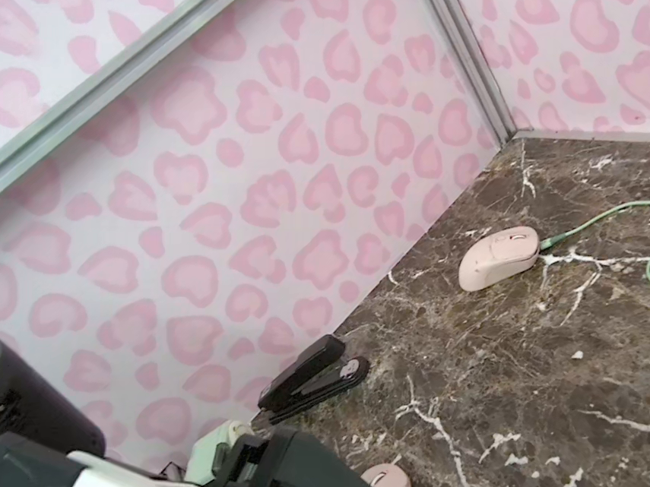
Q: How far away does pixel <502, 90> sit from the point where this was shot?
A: Looking through the camera, pixel <502, 90> is about 32.6 inches away.
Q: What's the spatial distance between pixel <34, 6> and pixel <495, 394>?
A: Straight-line distance, pixel <34, 6> to pixel <495, 394>: 24.6 inches.
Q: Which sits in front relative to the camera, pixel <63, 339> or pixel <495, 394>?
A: Weighing pixel <63, 339> against pixel <495, 394> for camera distance, the nearer is pixel <495, 394>.
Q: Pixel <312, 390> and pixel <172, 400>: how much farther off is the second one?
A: The additional distance from the camera to pixel <172, 400>, beyond pixel <312, 390>, is 4.1 inches.
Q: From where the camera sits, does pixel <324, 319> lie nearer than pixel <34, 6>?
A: no
